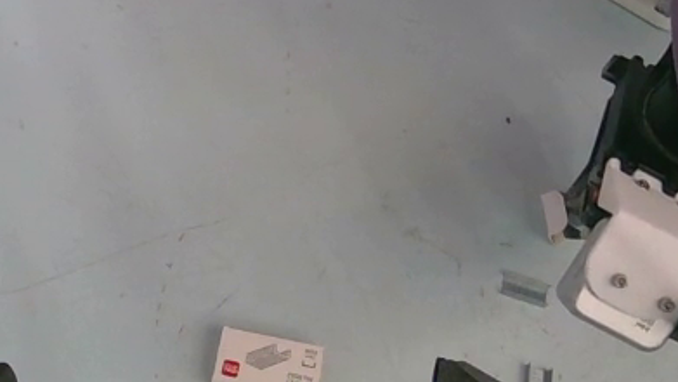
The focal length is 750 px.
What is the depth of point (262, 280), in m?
0.424
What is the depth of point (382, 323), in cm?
41.7
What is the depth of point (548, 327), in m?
0.422
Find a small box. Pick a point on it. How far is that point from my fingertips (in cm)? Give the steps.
Where the fingertips would meet: at (224, 376), depth ≈ 14.9 cm
Small box: at (267, 367), depth ≈ 38.5 cm
Forward = object depth - fingertip depth = 38.5 - 14.9 = 23.6 cm
Right of the fingertips ≈ 2.0 cm
Down from the fingertips ≈ 2.3 cm
Distance = sqrt(forward^2 + right^2 + down^2) = sqrt(23.6^2 + 2.0^2 + 2.3^2) = 23.8 cm
